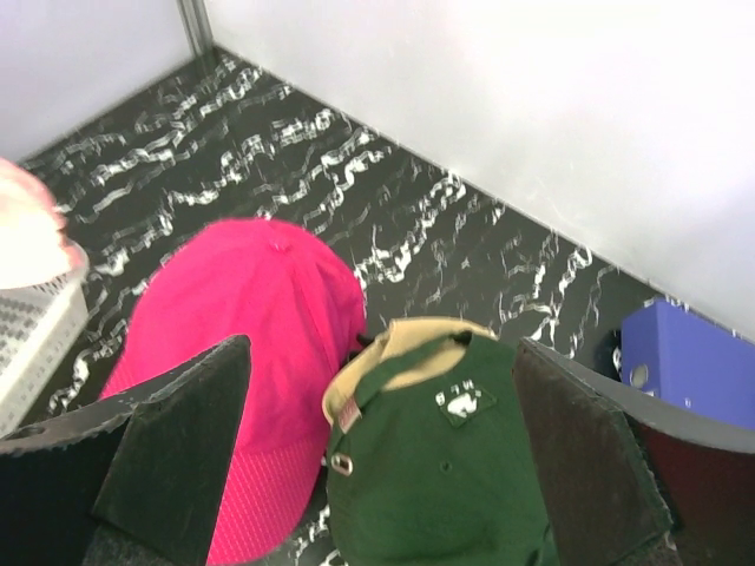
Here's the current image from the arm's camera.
> Which way would a fan aimed from the green hat at 433,486 at the pink hat at 257,277 push the air, right or left as seen by the camera?
left
> If this photo were rotated 180 degrees, would the pink hat at 257,277 end up right of centre?
yes
